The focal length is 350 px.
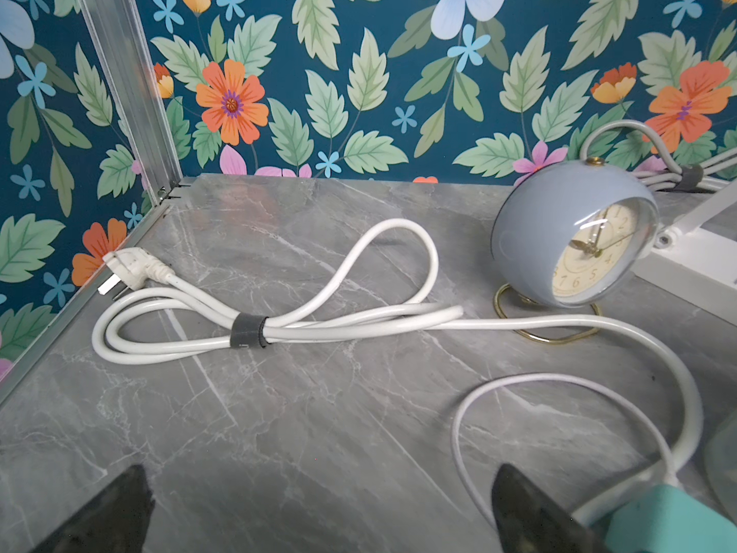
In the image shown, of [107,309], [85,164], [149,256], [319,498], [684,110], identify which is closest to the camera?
[319,498]

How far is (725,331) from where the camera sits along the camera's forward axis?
277 mm

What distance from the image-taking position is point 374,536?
0.159 m

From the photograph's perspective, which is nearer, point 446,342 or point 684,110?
point 446,342

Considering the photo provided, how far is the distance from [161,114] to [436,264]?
0.379 meters

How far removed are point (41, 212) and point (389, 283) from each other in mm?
315

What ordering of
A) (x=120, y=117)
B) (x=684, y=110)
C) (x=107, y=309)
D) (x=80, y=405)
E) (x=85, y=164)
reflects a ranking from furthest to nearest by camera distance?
(x=684, y=110), (x=120, y=117), (x=85, y=164), (x=107, y=309), (x=80, y=405)

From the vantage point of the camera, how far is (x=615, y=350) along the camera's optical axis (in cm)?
25.4

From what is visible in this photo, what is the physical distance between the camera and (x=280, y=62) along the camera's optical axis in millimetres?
378

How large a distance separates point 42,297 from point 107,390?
160 millimetres

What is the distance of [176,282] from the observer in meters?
0.248

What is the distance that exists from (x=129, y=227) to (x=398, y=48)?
357mm

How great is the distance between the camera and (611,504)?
0.179 metres

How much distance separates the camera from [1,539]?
0.454 feet

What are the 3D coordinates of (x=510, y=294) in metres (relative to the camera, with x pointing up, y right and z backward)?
(-0.014, 0.110, -0.288)

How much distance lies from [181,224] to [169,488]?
26.0 centimetres

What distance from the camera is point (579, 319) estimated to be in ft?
0.811

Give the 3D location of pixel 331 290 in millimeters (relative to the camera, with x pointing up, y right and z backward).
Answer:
(-9, -27, -242)

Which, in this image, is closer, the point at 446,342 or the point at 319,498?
the point at 319,498

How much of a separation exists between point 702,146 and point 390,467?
0.482 m

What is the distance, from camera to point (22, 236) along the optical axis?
261 millimetres

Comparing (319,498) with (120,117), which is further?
(120,117)

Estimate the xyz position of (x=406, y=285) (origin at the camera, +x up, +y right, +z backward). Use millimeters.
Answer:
(-7, 29, -288)
